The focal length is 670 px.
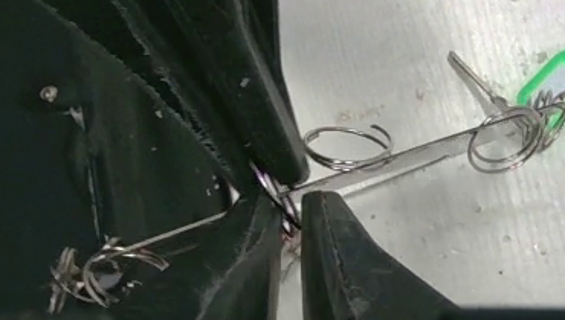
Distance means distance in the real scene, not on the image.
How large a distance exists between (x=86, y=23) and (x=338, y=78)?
198 millimetres

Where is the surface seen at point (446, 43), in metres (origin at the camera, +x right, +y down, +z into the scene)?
(0.076, -0.054, 0.302)

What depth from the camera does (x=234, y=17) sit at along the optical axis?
12.4cm

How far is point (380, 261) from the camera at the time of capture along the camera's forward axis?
9.9 cm

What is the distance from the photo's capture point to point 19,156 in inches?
13.08

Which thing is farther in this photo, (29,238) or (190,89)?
(29,238)

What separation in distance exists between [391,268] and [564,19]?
0.788 feet

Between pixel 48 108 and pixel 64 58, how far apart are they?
0.03 metres

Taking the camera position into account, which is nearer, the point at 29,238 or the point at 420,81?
the point at 420,81

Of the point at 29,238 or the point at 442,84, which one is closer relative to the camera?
the point at 442,84

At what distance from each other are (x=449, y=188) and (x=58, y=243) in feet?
0.61

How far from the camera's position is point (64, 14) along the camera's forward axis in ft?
0.40

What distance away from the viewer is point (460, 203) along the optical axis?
0.962ft

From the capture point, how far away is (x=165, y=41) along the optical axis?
0.415ft

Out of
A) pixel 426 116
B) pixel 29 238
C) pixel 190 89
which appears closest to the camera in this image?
pixel 190 89

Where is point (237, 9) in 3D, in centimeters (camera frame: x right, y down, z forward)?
(-0.8, -2.8, 12.4)

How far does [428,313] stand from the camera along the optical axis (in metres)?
0.08

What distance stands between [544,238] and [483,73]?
0.08 metres

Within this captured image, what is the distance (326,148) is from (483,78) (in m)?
0.08

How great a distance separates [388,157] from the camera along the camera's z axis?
30.1cm

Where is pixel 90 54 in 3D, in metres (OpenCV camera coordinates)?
(-0.095, -0.053, 0.330)

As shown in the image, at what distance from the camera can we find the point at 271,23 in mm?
157

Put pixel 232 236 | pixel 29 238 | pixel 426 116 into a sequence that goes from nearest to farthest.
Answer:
pixel 232 236 < pixel 426 116 < pixel 29 238
